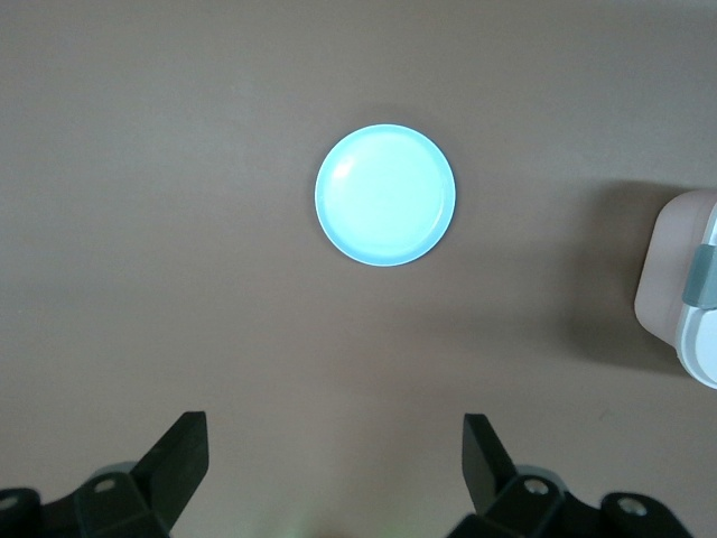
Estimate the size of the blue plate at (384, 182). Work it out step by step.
Actual size ≈ 18.6 cm
Opposite edges: (385, 124), (385, 266)
Size in pixels = 266 - 124 = 142 px
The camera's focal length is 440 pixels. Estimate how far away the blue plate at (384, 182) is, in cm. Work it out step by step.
Distance = focal length * actual size / size in pixels = 440 * 18.6 / 142 = 57.6 cm
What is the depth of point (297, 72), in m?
0.572
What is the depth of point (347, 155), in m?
0.576
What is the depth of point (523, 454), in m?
0.652
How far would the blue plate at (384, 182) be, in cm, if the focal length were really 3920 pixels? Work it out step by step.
Distance = focal length * actual size / size in pixels = 3920 * 18.6 / 142 = 513.5 cm
